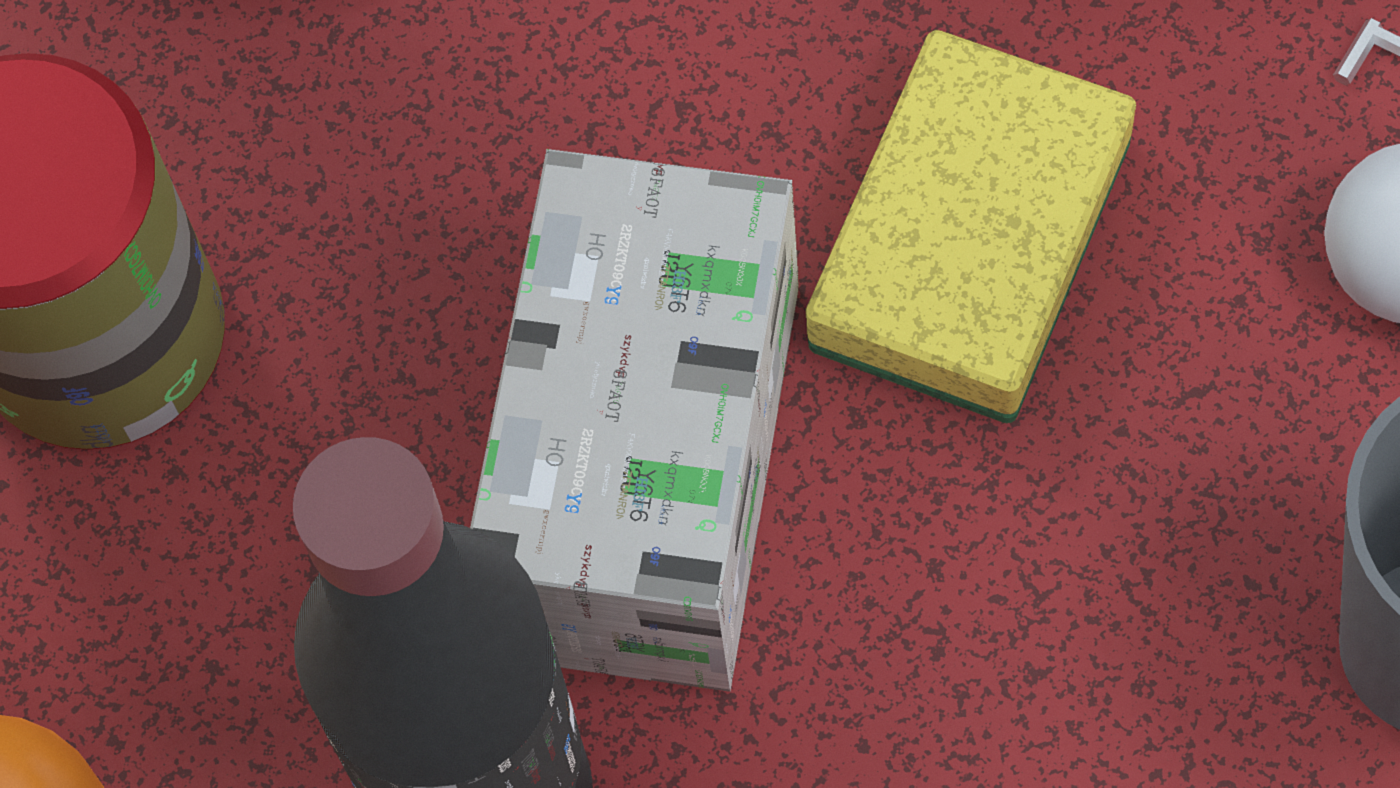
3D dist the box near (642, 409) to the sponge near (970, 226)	124 millimeters
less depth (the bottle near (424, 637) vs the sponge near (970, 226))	the bottle
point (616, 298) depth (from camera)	908 millimeters
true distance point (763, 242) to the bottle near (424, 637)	195 millimeters
